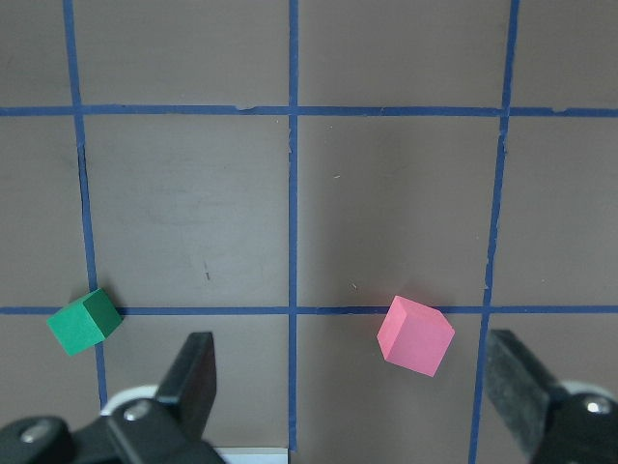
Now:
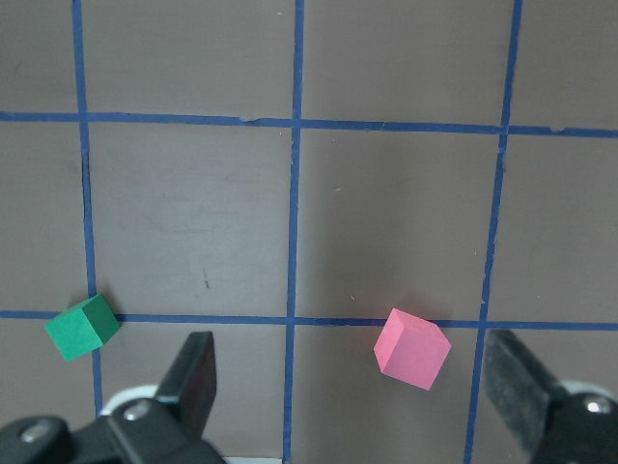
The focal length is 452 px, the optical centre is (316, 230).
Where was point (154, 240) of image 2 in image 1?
[153, 232]
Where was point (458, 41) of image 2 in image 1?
[456, 21]
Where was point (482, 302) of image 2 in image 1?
[485, 287]
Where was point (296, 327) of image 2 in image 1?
[299, 316]
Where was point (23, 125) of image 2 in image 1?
[18, 119]
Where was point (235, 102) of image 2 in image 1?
[230, 91]
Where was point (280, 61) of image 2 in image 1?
[275, 47]
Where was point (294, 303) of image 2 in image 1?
[295, 292]
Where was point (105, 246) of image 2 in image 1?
[105, 240]
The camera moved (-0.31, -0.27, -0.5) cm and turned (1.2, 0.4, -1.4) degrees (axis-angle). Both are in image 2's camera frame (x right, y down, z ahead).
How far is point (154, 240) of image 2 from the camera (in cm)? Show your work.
Same point in image 1: (153, 232)
Lens distortion: small
With the camera's turn undone = (153, 232) rotated by (-1.2, -0.4, 1.4) degrees = (149, 237)
Parallax in x = 149 - 154 = -5 px, too small to triangulate
Depth by eye ~ 53.0 cm
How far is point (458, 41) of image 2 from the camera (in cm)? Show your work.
Same point in image 1: (456, 21)
Lens distortion: small
With the camera's turn undone = (456, 21) rotated by (-1.2, -0.4, 1.4) degrees = (456, 36)
Parallax in y = 36 - 41 = -5 px, too small to triangulate
Depth by eye ~ 49.9 cm
